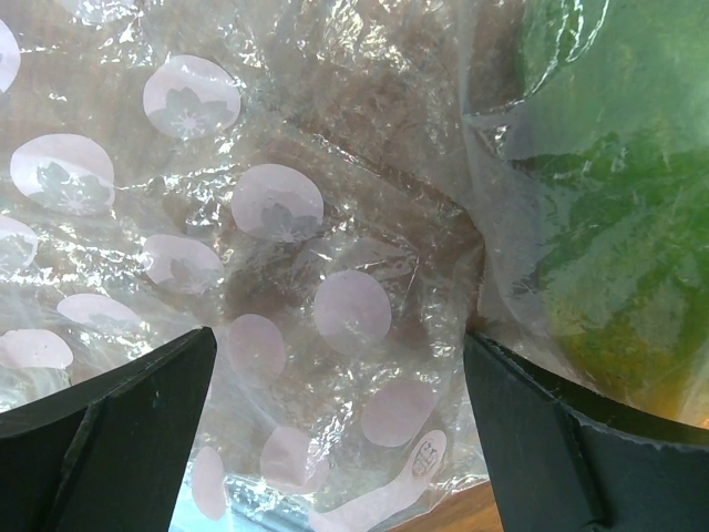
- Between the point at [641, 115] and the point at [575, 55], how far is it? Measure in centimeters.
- ~2.2 centimetres.
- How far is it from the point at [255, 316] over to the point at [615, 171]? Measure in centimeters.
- ~11.6 centimetres.
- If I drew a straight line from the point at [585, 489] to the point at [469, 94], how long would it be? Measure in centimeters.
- ~9.3 centimetres.
